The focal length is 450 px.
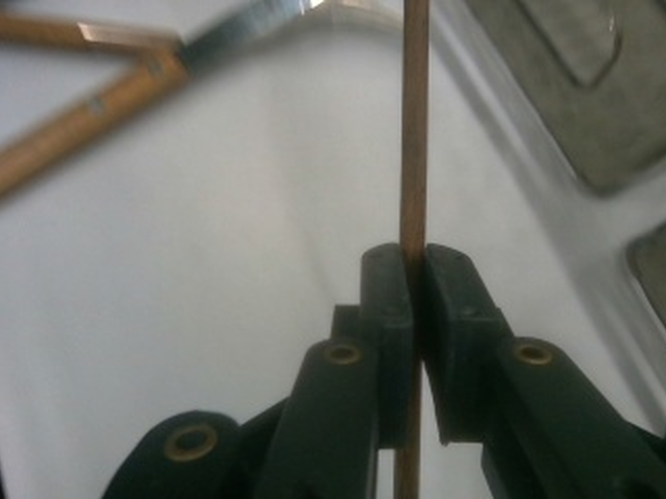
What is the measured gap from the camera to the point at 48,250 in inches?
7.32

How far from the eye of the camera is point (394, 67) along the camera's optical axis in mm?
203

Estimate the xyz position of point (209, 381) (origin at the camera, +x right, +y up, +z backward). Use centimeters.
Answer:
(-4.5, -4.8, -16.9)

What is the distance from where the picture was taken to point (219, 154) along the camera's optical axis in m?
0.195

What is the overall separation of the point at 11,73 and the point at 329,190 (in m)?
0.150

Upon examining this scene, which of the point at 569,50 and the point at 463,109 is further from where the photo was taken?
the point at 463,109

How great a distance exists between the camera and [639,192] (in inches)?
7.12

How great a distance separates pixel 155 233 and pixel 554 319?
16.1cm

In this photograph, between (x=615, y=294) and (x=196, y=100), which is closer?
(x=615, y=294)

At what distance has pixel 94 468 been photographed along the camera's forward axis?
0.535ft

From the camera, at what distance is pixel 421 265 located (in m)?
0.090

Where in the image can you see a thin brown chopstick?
(413, 125)

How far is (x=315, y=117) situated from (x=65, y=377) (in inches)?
5.49

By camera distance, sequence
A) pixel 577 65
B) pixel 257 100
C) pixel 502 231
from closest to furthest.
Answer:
1. pixel 577 65
2. pixel 502 231
3. pixel 257 100

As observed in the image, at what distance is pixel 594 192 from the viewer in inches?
7.09

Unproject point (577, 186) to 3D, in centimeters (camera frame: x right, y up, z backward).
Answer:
(10.4, 2.7, -18.3)

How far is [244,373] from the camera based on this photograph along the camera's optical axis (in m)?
0.169

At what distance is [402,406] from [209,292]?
12.2 centimetres
